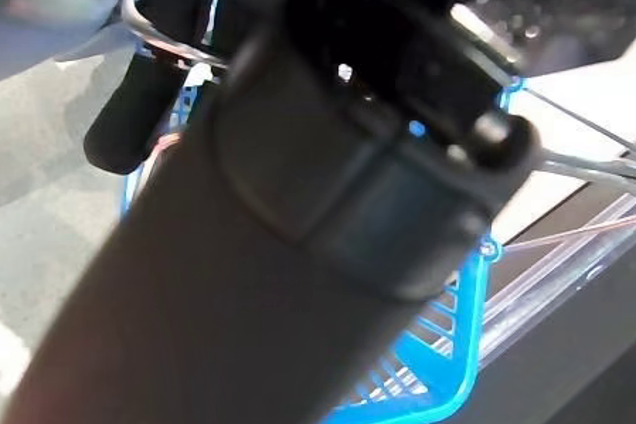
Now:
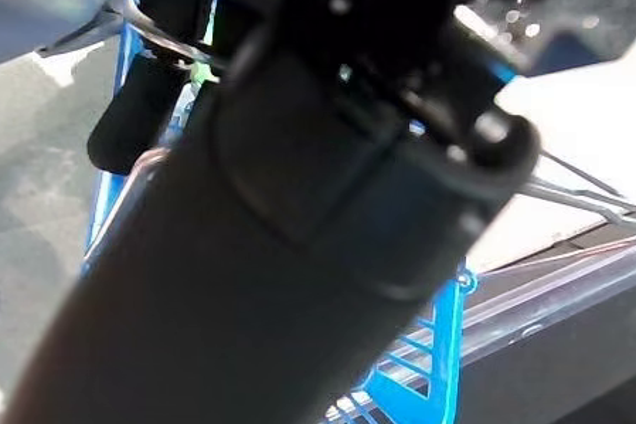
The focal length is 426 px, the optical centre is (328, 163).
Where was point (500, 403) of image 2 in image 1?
[579, 344]
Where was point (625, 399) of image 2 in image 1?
out of view
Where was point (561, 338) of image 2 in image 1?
[623, 271]
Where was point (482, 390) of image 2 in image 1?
[560, 338]
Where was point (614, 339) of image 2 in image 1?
out of view
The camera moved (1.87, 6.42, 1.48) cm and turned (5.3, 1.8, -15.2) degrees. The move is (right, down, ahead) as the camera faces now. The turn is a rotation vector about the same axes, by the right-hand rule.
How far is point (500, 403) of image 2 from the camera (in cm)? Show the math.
Same point in image 1: (579, 344)
Lens distortion: small
With the camera's turn undone = (579, 344) rotated by (-5.3, -1.8, 15.2) degrees = (511, 450)
Disparity in y = 450 - 403 = 47 px
Pixels from centre = 450 - 163 = 287 px
Depth = (focal length * move down - pixels from centre * move ahead) / disparity = (426 * 6.42 - 287 * 1.48) / 47 = (2734.92 - 424.76) / 47 = 2310.16 / 47 = 49.2 cm
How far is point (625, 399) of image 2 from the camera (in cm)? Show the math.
Same point in image 1: out of view, so can't triangulate
Depth: about 54.4 cm
